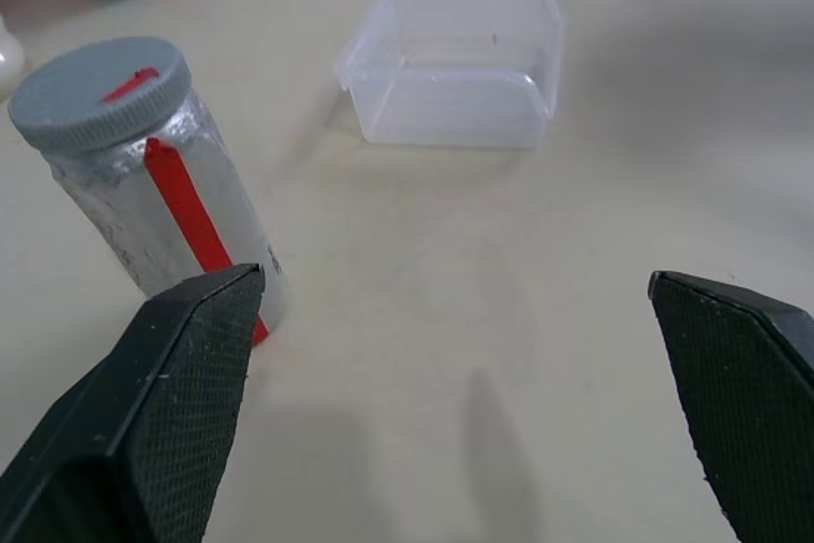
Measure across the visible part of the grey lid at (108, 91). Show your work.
Real size ≈ 4.7 cm
Endpoints: (15, 125), (185, 64)
Size in pixels = √((185 − 15)² + (125 − 64)²) = 181 px
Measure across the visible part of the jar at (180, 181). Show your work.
Real size ≈ 4.6 cm
Endpoints: (105, 238), (225, 148)
Size in pixels = √((225 − 105)² + (238 − 148)²) = 150 px
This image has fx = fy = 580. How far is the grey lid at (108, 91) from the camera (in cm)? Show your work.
Distance from the camera = focal length × real size ÷ size in pixels = 580 × 4.7 ÷ 181 = 15.1 cm
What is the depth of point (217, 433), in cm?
7.9
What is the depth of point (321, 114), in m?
0.35
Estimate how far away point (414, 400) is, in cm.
20.5
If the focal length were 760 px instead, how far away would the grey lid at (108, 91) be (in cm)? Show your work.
Distance from the camera = focal length × real size ÷ size in pixels = 760 × 4.7 ÷ 181 = 19.7 cm
